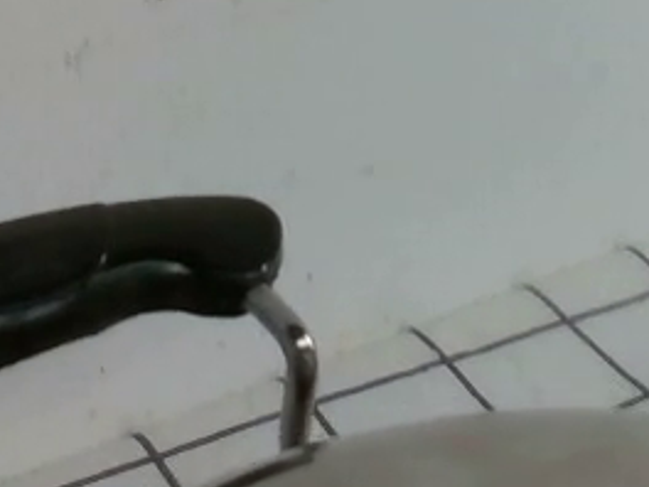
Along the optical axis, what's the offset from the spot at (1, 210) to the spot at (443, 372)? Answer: 14.4 centimetres
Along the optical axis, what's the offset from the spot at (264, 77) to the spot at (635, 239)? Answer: 17.1 centimetres
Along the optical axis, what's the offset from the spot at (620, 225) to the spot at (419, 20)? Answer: -12.3 centimetres
